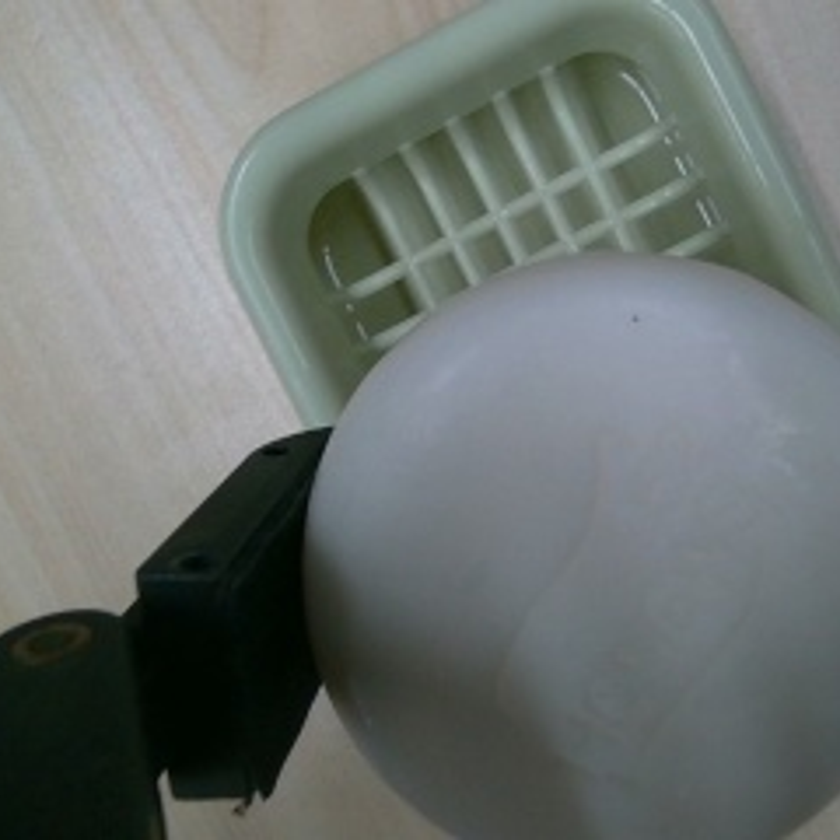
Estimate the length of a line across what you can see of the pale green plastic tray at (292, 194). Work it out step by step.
True size ≈ 8.9 cm
Edge pixels: (221, 231), (792, 177)
Apparent size = √((792 − 221)² + (231 − 177)²) = 574 px
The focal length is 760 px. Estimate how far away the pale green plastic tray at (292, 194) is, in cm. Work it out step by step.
Distance from the camera = focal length × true size / apparent size = 760 × 8.9 / 574 = 11.8 cm
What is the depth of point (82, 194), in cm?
15.1
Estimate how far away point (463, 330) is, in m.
0.07
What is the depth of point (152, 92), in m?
0.15
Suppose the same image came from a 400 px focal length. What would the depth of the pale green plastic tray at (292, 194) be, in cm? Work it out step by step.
Distance from the camera = focal length × true size / apparent size = 400 × 8.9 / 574 = 6.2 cm
